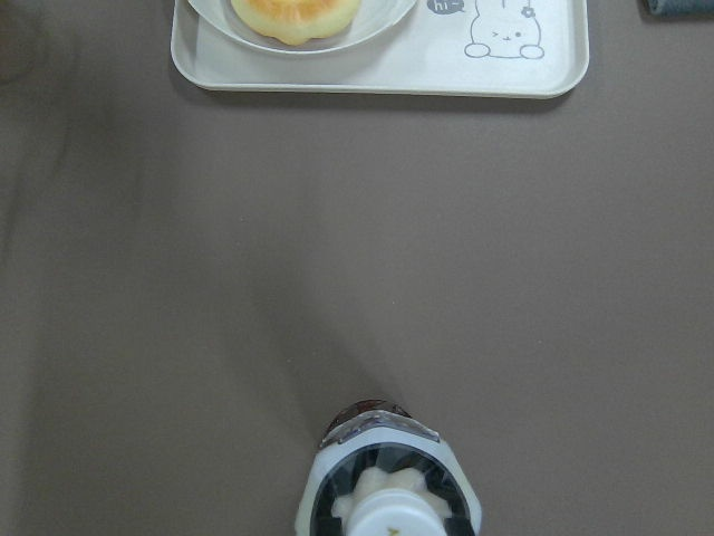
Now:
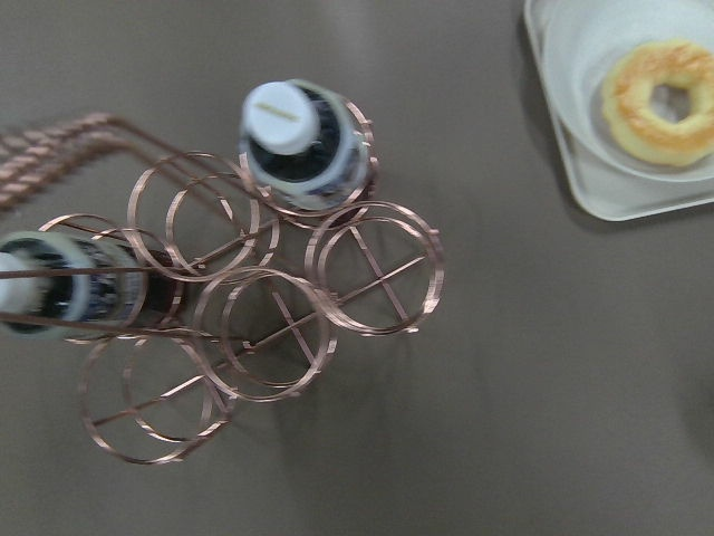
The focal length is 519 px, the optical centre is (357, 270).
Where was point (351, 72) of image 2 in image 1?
out of view
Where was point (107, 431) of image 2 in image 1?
out of view
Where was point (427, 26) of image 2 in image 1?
out of view
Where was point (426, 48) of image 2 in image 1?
out of view
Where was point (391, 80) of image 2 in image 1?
out of view
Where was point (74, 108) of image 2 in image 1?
out of view
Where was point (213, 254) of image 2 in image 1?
out of view
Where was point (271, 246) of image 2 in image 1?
out of view
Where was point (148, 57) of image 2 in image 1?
out of view
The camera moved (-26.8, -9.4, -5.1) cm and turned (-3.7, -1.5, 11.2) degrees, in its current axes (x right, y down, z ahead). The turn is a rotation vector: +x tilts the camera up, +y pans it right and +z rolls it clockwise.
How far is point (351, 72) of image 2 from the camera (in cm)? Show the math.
In image 1: out of view, so can't triangulate
Estimated depth ≈ 47.3 cm
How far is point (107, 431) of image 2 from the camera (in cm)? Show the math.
In image 1: out of view, so can't triangulate
Estimated depth ≈ 45.2 cm
